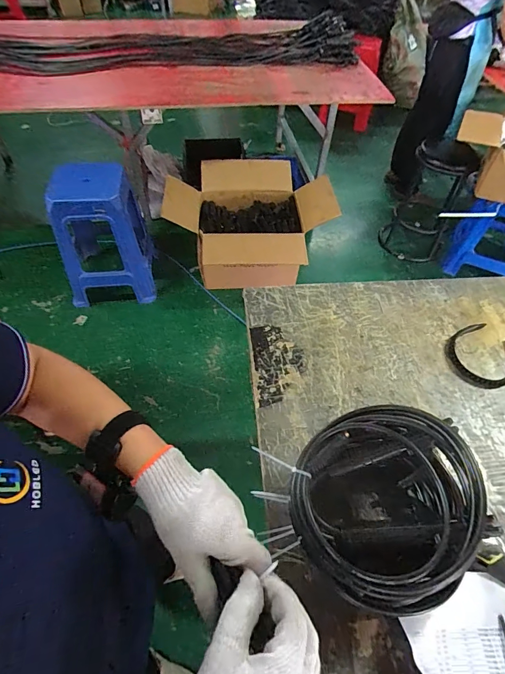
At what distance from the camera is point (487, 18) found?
69.02 inches

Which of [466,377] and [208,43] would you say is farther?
[208,43]

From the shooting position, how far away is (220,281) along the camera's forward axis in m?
1.881

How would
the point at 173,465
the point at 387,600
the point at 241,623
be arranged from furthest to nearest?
the point at 387,600
the point at 173,465
the point at 241,623

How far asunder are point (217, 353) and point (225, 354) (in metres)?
0.035

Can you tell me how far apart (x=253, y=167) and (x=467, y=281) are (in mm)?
1229

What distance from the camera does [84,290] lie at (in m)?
1.804

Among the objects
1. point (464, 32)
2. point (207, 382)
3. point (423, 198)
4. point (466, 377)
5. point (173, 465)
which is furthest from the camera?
point (423, 198)

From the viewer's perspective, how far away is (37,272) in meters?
1.903

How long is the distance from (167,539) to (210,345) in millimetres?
1414

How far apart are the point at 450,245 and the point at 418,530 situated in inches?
76.26

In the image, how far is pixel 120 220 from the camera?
154.6 cm

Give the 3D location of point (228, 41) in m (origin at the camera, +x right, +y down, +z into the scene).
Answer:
(-0.116, -1.413, 1.808)

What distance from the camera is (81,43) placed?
170.7cm

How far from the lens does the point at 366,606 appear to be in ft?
1.507

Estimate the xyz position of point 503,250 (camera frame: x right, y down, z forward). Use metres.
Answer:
(1.522, -0.527, 2.295)

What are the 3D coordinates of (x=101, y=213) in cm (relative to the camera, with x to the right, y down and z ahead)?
(-59.9, -49.1, 150.2)

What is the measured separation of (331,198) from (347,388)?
1188 mm

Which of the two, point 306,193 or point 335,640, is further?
point 306,193

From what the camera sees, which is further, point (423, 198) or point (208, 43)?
point (423, 198)

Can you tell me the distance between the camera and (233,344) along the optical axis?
68.77 inches

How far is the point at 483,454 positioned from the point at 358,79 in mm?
1900

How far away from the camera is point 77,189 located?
1545 mm
